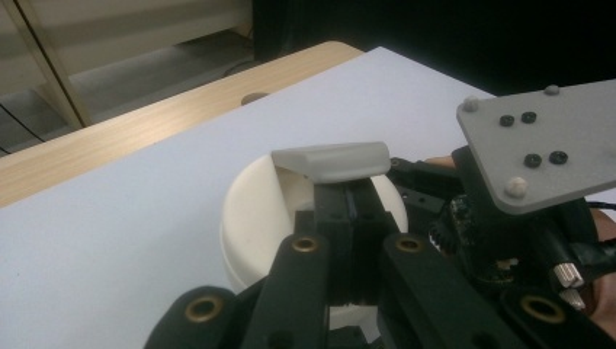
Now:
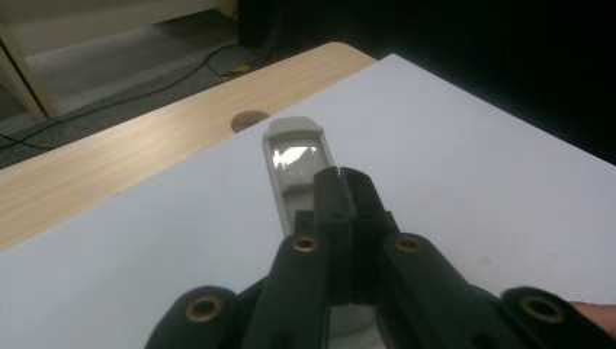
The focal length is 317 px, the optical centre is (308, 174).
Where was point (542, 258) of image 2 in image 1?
hidden
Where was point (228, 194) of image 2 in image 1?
[237, 144]
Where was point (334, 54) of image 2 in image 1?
[331, 50]
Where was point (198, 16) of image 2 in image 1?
[217, 37]
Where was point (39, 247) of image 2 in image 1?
[100, 176]
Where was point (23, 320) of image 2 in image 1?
[93, 216]
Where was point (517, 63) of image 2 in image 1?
[505, 56]
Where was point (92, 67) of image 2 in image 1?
[123, 85]
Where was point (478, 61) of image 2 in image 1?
[470, 57]
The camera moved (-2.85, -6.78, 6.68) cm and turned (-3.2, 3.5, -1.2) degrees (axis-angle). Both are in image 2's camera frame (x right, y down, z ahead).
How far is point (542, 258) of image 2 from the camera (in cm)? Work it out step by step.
Match in image 1: hidden, so can't triangulate
Estimated depth ≈ 25.8 cm
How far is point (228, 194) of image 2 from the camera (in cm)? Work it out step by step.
Match in image 1: (237, 144)
Lens distortion: small
Corrected for the turn = (237, 144) rotated by (3.2, -3.5, 1.2) degrees = (217, 124)
Disparity in y = 124 − 194 = -70 px
Pixels from centre = 124 − 174 = -50 px
Depth = (focal length × move down − pixels from centre × move ahead) ÷ disparity = (317 × (-6.78) − (-50) × 6.68) ÷ (-70) = (-2149.26 − (-334)) ÷ (-70) = -1815.26 ÷ (-70) = 25.9 cm
